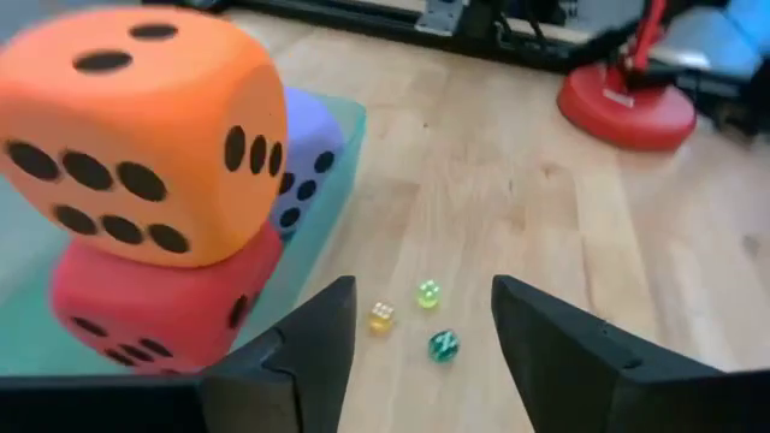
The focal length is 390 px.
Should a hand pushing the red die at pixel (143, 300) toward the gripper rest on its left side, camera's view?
yes

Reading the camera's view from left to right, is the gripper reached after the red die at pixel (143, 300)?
yes

